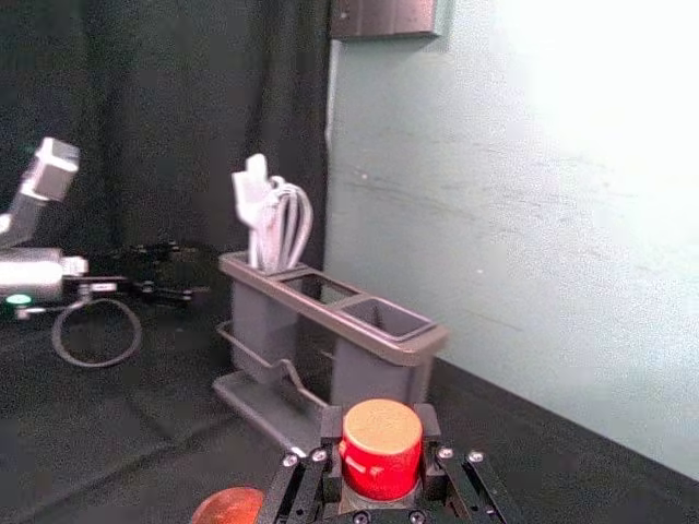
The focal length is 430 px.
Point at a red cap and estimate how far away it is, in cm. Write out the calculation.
Location: (381, 450)
Endpoints: (377, 499), (384, 398)
Span in the image = √((384 − 377)² + (499 − 398)²) = 101 px
Real span ≈ 3.0 cm
Distance = focal length × real span ÷ span in the image = 430 × 3.0 ÷ 101 = 12.8 cm
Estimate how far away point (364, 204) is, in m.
1.04
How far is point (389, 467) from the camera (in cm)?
12.4
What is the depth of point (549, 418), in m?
0.51
